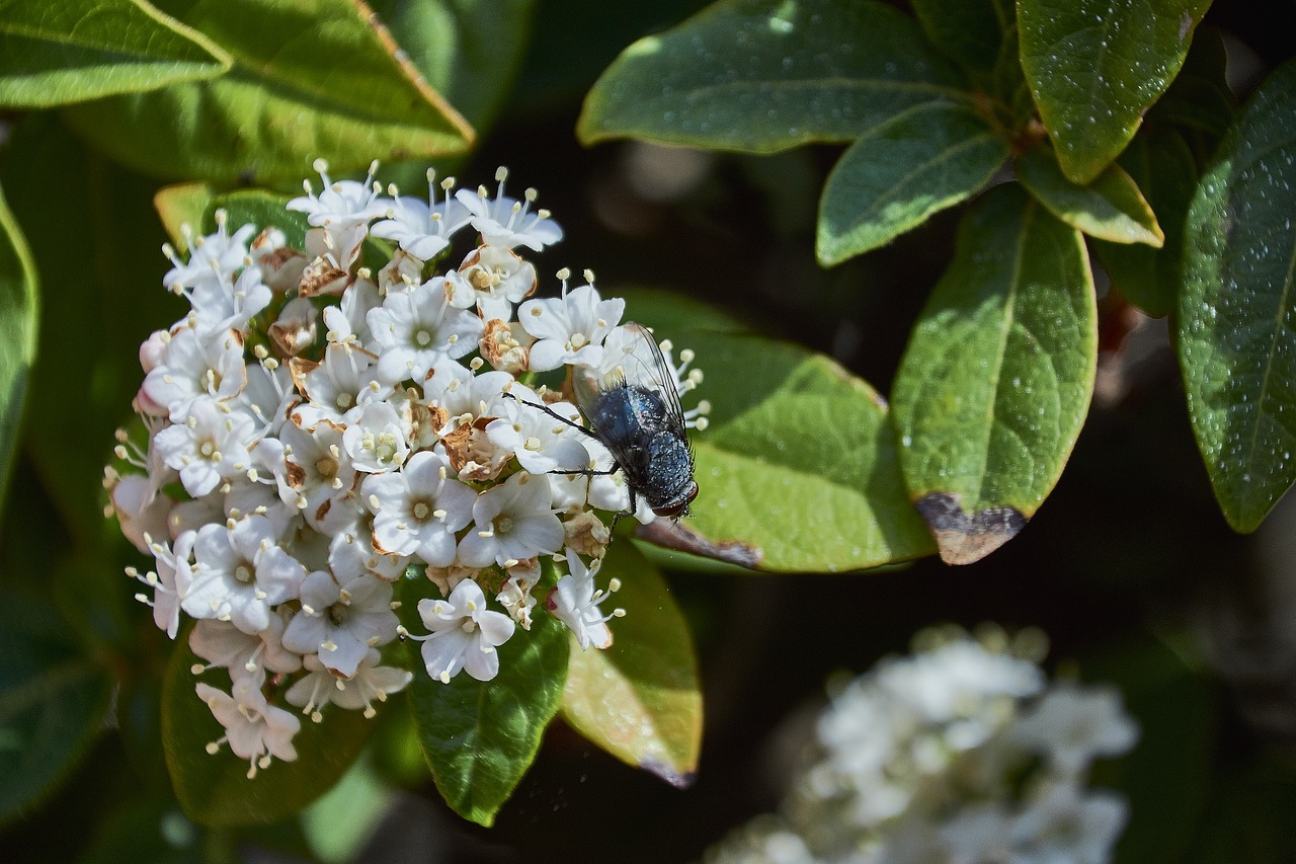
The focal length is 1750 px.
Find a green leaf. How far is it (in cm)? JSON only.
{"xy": [998, 375], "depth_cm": 12.3}
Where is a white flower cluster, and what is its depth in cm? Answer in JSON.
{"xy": [365, 449], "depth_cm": 10.8}
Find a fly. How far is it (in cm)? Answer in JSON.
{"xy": [638, 420], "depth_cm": 11.2}
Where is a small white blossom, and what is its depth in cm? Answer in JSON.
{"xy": [419, 508], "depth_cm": 10.9}
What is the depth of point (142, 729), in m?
0.15
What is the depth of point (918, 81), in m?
0.13
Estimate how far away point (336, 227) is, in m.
0.12
